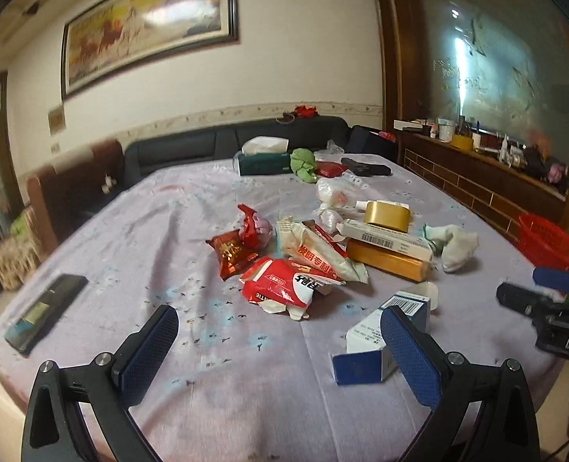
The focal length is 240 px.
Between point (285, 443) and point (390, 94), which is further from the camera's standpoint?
point (390, 94)

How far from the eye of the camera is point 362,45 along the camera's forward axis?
1482 millimetres

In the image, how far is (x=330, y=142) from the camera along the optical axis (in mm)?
1576

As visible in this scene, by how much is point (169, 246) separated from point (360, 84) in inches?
78.32

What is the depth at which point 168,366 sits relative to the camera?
162mm

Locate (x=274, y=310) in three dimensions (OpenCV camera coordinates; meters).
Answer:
(-0.010, 0.078, 0.225)

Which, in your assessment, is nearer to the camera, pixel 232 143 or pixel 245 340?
pixel 245 340

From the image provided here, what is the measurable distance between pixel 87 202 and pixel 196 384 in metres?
1.800

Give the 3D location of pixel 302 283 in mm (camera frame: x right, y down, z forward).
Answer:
(16, 48, 215)

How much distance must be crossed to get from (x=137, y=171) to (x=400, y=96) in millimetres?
1974

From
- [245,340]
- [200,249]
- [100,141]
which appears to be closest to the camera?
[245,340]

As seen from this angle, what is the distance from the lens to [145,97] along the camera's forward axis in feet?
5.117

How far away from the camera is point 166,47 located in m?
1.370

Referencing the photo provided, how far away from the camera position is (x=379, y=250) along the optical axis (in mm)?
267

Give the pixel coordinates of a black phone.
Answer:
(46, 313)

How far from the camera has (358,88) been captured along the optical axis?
5.483 ft

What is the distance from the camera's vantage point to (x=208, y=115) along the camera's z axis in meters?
1.710

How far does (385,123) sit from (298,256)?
1.700 m
